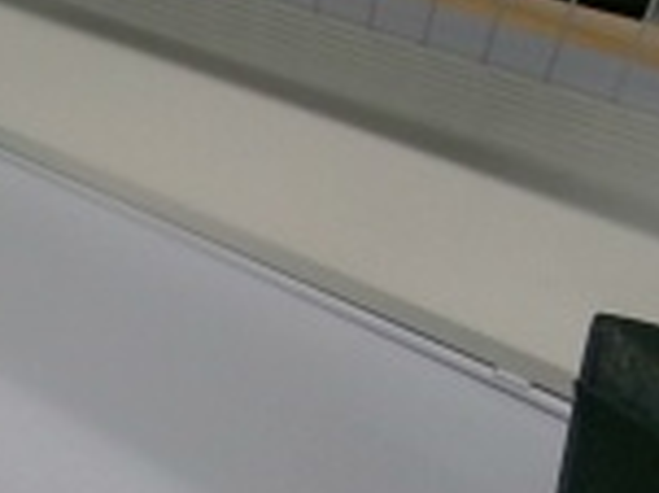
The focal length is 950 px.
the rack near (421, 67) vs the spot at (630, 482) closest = spot at (630, 482)
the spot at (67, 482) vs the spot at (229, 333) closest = spot at (67, 482)
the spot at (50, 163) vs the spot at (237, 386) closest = spot at (237, 386)
